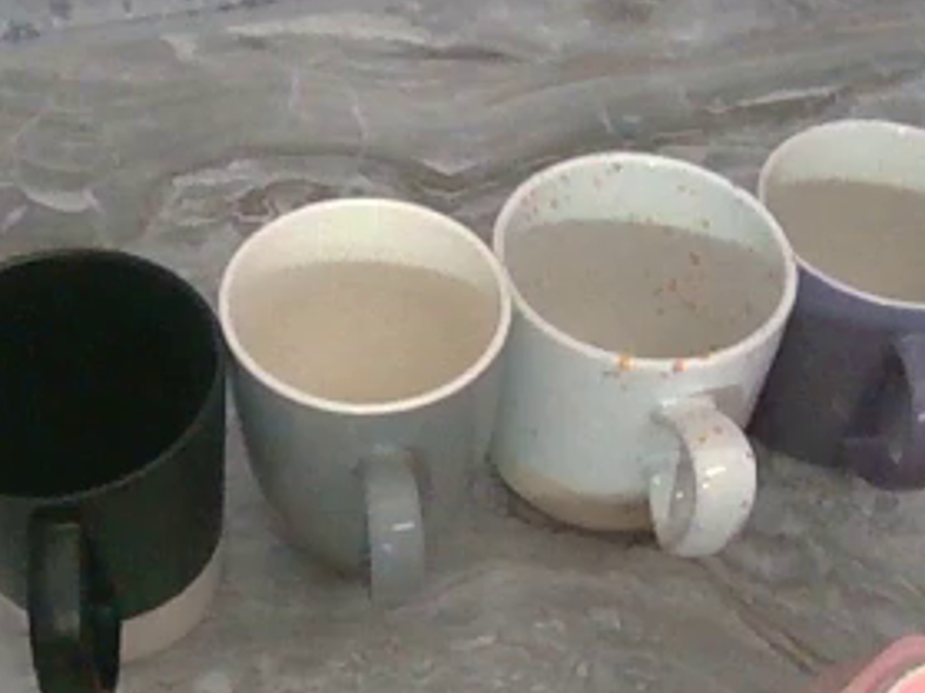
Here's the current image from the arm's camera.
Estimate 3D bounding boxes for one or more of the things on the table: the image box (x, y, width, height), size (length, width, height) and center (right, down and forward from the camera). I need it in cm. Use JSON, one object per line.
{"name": "gray mug", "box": [219, 199, 292, 404], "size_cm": [10.8, 8.2, 10.3], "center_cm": [-3.3, 3.2, 38.7]}

